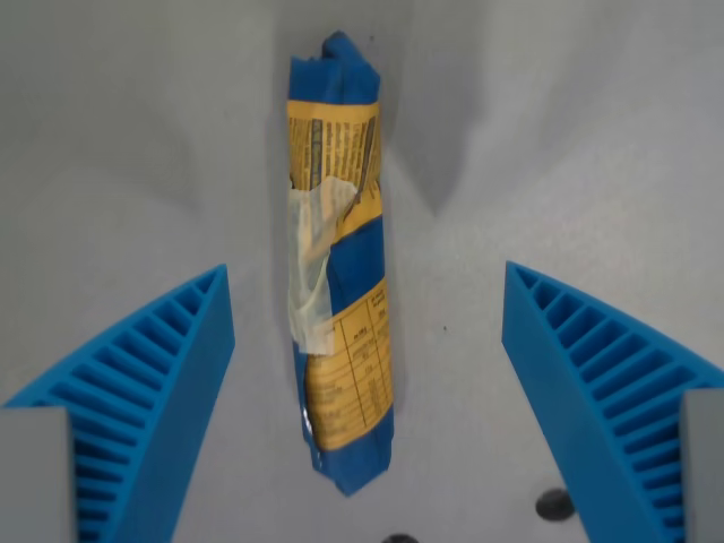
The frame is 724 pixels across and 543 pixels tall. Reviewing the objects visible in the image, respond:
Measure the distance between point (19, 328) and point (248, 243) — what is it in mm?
93

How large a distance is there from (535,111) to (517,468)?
0.148m

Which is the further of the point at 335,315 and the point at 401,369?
the point at 401,369

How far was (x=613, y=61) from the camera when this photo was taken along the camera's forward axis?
0.223 metres

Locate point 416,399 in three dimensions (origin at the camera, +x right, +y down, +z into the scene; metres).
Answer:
(0.020, 0.049, 0.273)

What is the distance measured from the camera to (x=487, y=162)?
235mm

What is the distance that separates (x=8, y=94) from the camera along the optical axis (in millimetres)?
224

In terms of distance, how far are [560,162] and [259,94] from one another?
0.104 meters

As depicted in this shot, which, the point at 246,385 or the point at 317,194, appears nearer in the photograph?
the point at 317,194

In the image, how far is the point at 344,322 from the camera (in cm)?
22.4

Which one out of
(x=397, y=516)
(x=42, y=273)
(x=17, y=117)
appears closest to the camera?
(x=17, y=117)

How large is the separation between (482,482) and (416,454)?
1.25 inches

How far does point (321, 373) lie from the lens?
0.225 metres

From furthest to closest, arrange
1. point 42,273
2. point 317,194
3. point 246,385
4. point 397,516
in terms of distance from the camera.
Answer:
point 397,516 → point 246,385 → point 42,273 → point 317,194

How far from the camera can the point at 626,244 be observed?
0.814 ft

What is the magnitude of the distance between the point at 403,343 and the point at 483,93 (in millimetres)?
97

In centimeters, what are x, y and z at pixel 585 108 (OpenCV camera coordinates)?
(7.3, -5.7, 22.8)

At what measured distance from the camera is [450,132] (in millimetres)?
231

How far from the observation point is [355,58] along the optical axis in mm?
196

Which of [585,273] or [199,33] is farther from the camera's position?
[585,273]

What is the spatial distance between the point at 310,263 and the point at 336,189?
0.024 metres

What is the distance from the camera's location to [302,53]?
22.1 cm

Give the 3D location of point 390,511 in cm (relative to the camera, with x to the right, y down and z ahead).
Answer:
(1.1, 10.1, 29.6)
